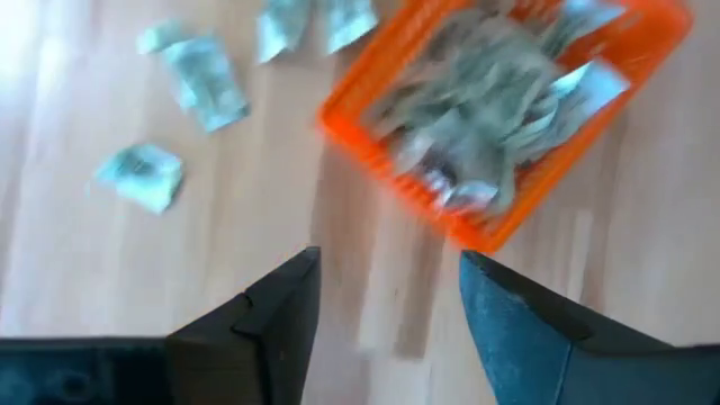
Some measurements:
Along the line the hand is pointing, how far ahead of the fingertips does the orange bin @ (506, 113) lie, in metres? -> It's 0.096 m.
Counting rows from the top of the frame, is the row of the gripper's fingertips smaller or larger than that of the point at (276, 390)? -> The row number is smaller for the gripper's fingertips.
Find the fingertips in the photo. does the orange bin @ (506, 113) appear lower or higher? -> In the photo, the orange bin @ (506, 113) appears higher than the fingertips.
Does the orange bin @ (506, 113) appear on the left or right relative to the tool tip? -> Right, as far as I can tell.
